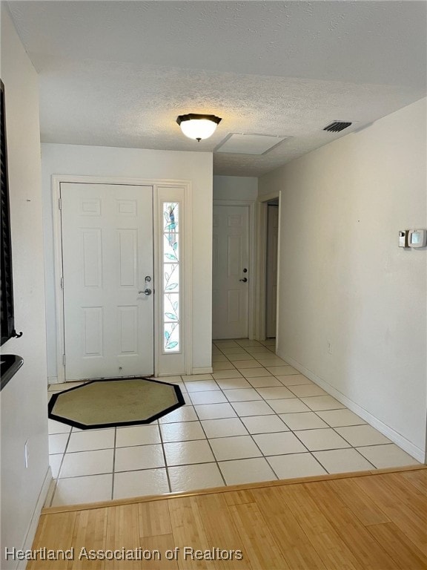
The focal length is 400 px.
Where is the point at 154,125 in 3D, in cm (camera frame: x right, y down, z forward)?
(-47, -126, 315)

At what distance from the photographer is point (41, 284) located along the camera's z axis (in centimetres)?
218

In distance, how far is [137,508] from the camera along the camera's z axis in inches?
82.7

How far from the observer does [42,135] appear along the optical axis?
344 cm

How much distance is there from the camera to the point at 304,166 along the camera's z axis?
4.23 m

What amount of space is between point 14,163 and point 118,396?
250 cm

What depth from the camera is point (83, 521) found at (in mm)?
2010

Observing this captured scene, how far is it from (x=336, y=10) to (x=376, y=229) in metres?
1.78

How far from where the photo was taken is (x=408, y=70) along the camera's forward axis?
209 centimetres

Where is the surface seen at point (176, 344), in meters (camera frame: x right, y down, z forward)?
(-0.39, 0.64, 4.26)

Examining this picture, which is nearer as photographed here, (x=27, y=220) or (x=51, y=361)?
(x=27, y=220)

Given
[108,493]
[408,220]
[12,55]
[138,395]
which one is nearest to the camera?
[12,55]

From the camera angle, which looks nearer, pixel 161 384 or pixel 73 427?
pixel 73 427

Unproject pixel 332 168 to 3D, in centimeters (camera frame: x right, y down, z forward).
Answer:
(110, -107, 367)

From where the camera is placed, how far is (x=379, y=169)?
2.99 metres

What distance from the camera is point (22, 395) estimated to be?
5.84 feet

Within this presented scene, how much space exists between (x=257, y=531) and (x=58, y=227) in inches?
123

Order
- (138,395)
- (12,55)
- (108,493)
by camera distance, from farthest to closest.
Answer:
(138,395) → (108,493) → (12,55)

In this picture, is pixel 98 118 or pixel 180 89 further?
pixel 98 118

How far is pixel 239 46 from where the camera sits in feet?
5.98

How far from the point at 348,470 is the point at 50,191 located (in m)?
3.44

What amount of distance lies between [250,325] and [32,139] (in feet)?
14.1

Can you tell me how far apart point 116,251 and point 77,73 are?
6.67ft
